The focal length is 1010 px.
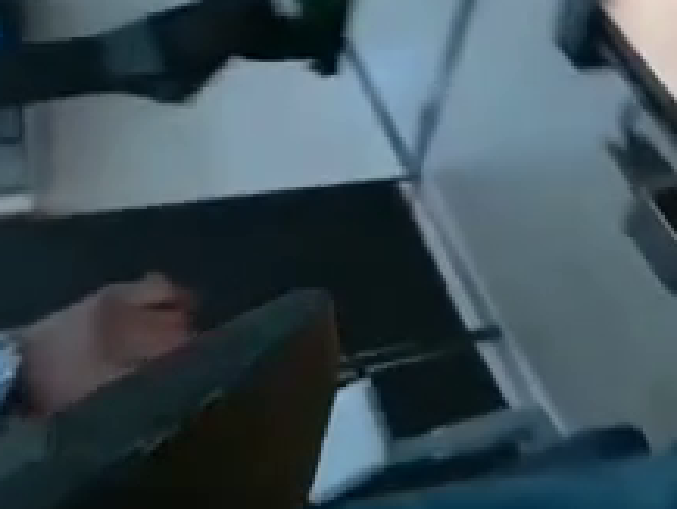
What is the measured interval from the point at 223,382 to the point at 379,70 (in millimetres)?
2827

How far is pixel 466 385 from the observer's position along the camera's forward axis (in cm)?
238.4

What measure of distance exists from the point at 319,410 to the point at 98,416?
2.9 cm

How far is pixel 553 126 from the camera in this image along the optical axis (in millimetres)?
2061

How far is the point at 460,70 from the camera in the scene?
2412mm

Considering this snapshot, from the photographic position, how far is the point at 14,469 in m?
0.075

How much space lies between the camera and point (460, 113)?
8.029ft

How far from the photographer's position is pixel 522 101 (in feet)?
7.113

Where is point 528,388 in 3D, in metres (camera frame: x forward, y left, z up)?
(2.346, -0.445, -0.312)

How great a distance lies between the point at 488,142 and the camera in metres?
2.348

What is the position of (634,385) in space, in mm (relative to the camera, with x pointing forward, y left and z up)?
(1940, -580, -262)

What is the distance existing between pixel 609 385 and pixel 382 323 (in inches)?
24.42

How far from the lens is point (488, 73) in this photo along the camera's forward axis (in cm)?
229.8

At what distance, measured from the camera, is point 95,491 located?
0.073 metres

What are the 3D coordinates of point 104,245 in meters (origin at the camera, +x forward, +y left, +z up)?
(2.464, 0.495, 0.029)
